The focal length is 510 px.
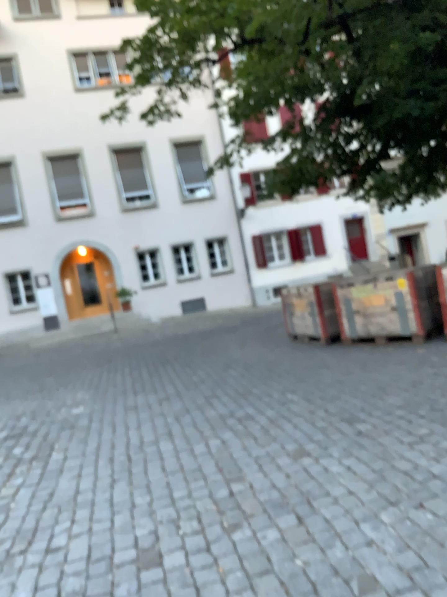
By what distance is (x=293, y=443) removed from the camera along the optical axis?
3732 mm

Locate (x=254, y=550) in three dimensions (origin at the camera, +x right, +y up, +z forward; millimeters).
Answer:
(149, -1230, 2410)

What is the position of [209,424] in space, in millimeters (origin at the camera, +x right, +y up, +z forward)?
(-116, -1185, 4527)

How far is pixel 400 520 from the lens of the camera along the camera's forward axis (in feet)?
8.10

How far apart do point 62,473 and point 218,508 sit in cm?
155

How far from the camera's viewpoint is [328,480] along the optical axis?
3018 mm

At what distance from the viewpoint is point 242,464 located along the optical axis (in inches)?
137

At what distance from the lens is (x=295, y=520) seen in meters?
2.62

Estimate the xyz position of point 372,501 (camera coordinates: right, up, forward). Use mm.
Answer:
(798, -1112, 2688)

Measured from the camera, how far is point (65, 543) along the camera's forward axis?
9.08ft

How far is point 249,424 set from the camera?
14.3ft

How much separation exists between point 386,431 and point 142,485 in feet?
5.82

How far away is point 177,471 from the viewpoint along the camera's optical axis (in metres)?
3.54

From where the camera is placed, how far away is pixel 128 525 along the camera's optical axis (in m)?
2.86
